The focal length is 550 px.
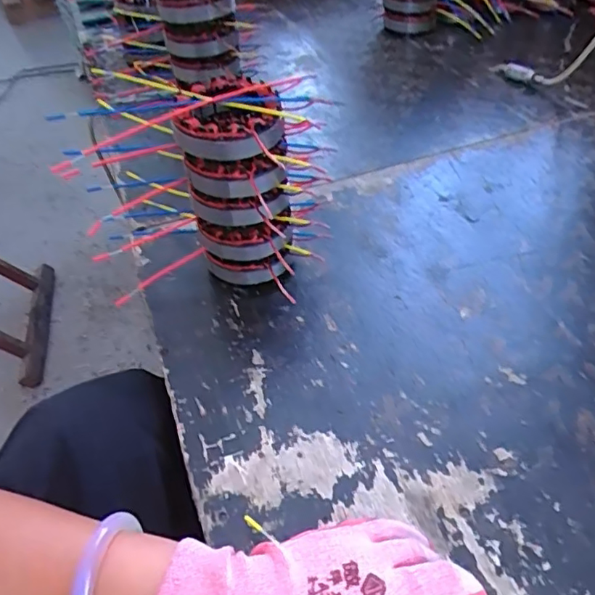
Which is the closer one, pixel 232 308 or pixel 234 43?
pixel 232 308

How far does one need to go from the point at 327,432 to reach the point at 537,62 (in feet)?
2.26

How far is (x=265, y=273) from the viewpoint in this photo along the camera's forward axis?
498 mm

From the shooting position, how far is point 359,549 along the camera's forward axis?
11.09 inches

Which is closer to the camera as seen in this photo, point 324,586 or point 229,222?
point 324,586

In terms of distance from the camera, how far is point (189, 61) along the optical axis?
670 mm

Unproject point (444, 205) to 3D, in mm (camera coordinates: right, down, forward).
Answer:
(158, -99, 589)

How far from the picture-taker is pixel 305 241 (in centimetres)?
52.2

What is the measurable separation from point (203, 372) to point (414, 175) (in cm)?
34.4

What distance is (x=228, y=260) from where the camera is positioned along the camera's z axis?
0.50m

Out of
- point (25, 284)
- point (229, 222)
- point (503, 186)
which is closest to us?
point (229, 222)

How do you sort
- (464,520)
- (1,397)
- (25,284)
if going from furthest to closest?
(25,284)
(1,397)
(464,520)

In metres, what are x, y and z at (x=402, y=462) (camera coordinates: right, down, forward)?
(0.076, 0.120, 0.396)

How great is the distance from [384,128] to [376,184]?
0.13 metres

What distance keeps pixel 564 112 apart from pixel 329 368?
505mm

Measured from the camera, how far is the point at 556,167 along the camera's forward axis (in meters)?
0.63

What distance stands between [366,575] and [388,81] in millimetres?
690

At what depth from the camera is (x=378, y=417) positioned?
42.1cm

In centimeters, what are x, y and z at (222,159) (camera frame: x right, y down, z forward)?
(-5.7, -10.5, 41.5)

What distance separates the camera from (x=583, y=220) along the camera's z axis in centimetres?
56.8

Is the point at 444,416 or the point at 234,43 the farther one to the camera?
the point at 234,43

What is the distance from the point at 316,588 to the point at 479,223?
418 millimetres

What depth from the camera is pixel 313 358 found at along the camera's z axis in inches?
18.07
